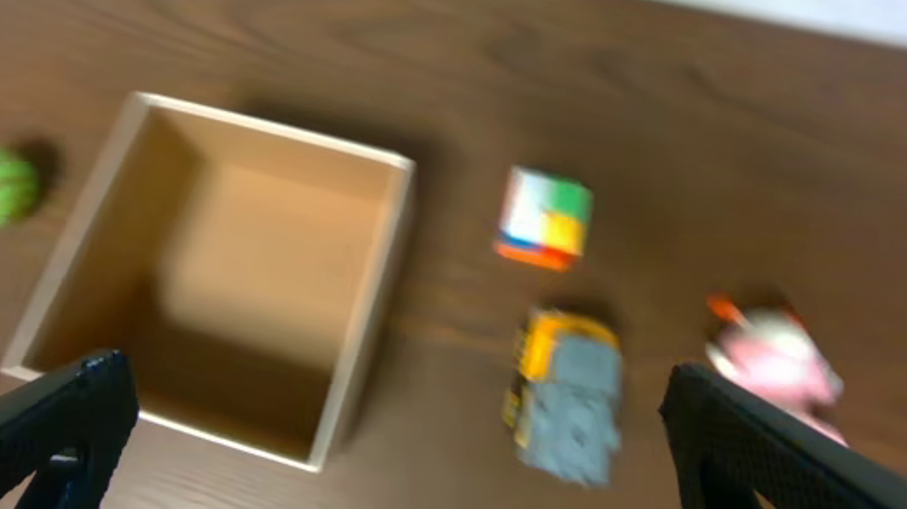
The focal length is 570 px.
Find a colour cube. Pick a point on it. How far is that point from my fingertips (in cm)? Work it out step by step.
Where the fingertips would meet: pixel (393, 401), depth ≈ 9.5 cm
Colour cube: pixel (548, 204), depth ≈ 39.0 cm
Ahead = object depth - fingertip depth = 39.0 - 9.5 = 29.5 cm
Right of the fingertips ≈ 10.7 cm
Down from the fingertips ≈ -2.8 cm
Straight-line distance = sqrt(ahead^2 + right^2 + down^2) = sqrt(29.5^2 + 10.7^2 + (-2.8)^2) = 31.5 cm
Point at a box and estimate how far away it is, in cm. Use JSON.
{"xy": [216, 273], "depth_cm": 43.2}
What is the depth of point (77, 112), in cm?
48.7
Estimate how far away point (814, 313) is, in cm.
40.5
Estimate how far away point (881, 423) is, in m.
0.378
